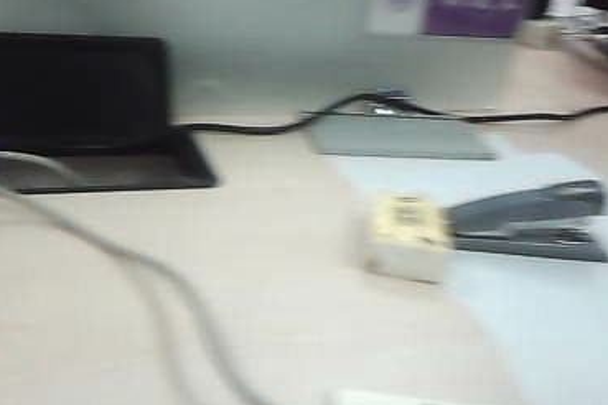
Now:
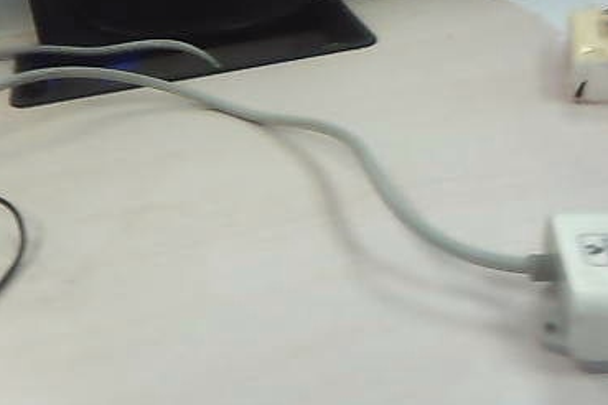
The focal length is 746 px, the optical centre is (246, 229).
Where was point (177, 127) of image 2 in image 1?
[34, 244]
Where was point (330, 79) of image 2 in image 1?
[176, 216]
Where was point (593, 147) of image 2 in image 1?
[377, 315]
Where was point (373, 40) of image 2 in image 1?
[214, 181]
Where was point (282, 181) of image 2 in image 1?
[126, 315]
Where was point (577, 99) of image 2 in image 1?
[371, 269]
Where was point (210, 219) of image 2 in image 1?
[58, 346]
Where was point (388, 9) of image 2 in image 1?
[230, 150]
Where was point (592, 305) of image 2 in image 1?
out of view
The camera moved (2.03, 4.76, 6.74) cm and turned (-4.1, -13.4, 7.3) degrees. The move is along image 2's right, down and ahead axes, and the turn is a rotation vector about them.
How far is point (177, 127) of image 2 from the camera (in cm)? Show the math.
Same point in image 1: (34, 244)
Lens distortion: small
With the camera's turn undone = (34, 244) rotated by (4.1, 13.4, -7.3) degrees = (214, 206)
Shift in y = 206 - 127 = 79 px
Pixels from centre = 206 - 229 = -23 px
Depth = (focal length × move down - pixels from centre × move ahead) / shift = (746 × 4.76 - (-23) × 6.74) / 79 = (3550.96 - (-155.02)) / 79 = 3705.98 / 79 = 46.9 cm
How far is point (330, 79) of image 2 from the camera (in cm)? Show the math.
Same point in image 1: (176, 216)
Lens distortion: small
With the camera's turn undone = (176, 216) rotated by (4.1, 13.4, -7.3) degrees = (346, 160)
Shift in y = 160 - 79 = 81 px
Pixels from centre = 160 - 229 = -69 px
Depth = (focal length × move down - pixels from centre × move ahead) / shift = (746 × 4.76 - (-69) × 6.74) / 81 = (3550.96 - (-465.06)) / 81 = 4016.02 / 81 = 49.6 cm
